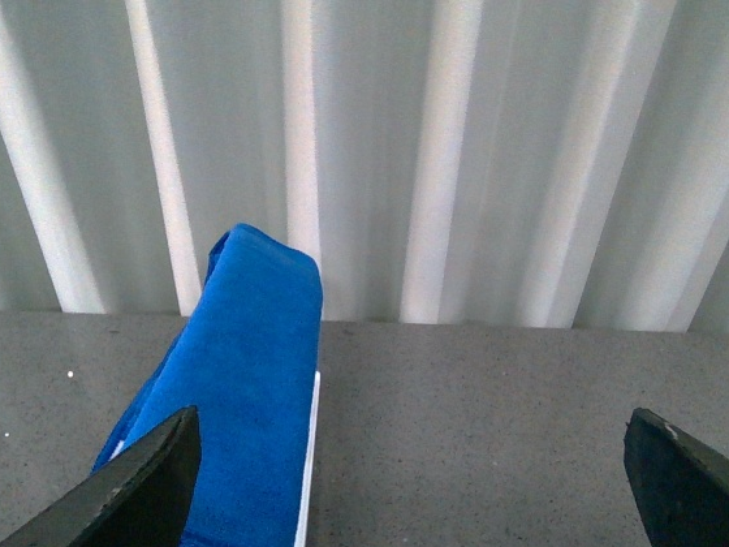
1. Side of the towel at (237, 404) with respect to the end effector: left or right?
Should be left.
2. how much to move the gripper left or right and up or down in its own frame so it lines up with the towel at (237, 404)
Go 8.5 cm to the left and 13.9 cm down.
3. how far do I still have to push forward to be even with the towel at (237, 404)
Something like 17.8 cm.
